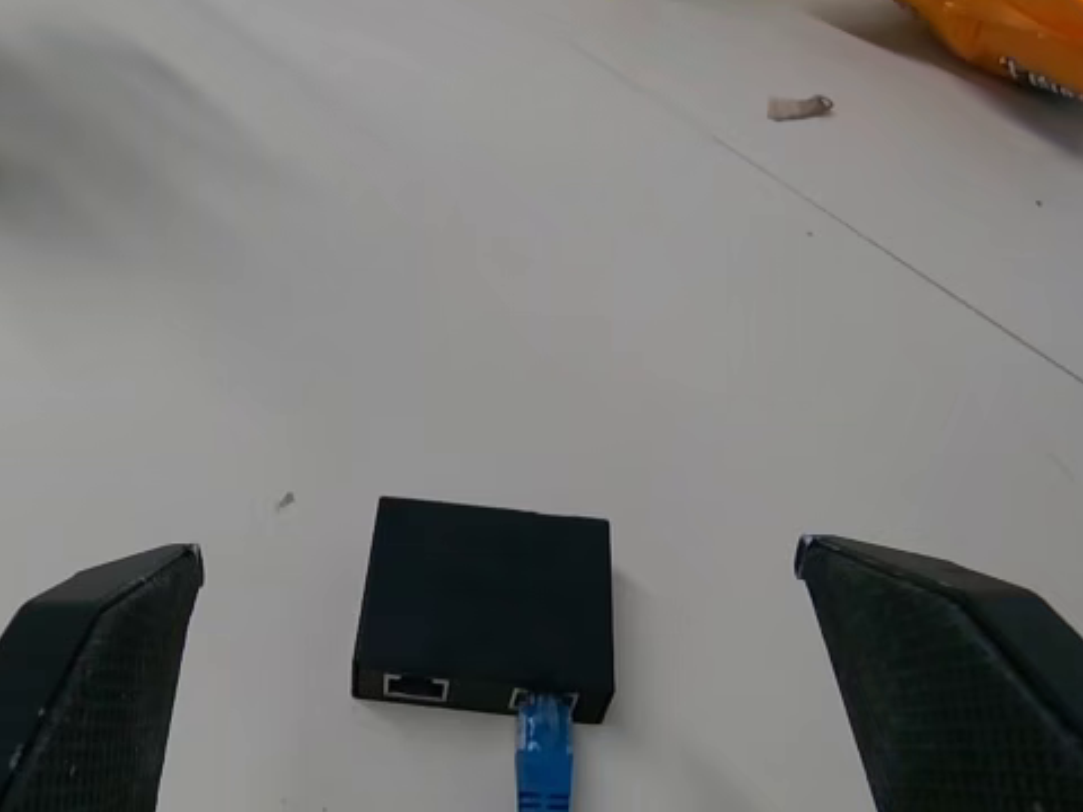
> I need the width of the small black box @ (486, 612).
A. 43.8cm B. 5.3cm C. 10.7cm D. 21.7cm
B.
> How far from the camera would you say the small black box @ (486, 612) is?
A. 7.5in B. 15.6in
A.
